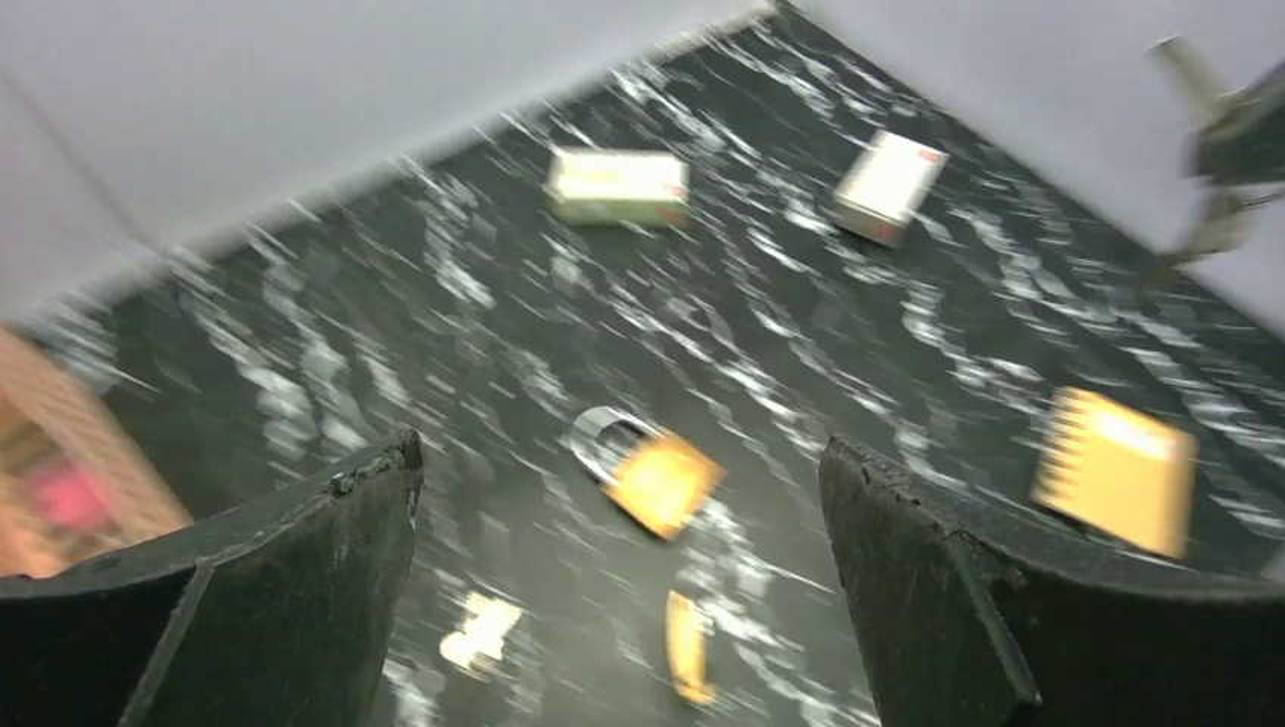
> How much is the distance from the padlock at x=658, y=480 to the yellow spiral notepad at x=1117, y=470? In inches, please.
13.3 in
> width check, the padlock at x=658, y=480 vs 2 in: is it wider
yes
> The yellow spiral notepad: how wide? In inches, please.
4.3 in
> What is the maximum extent of the padlock at x=658, y=480? In inches, please.
4.3 in
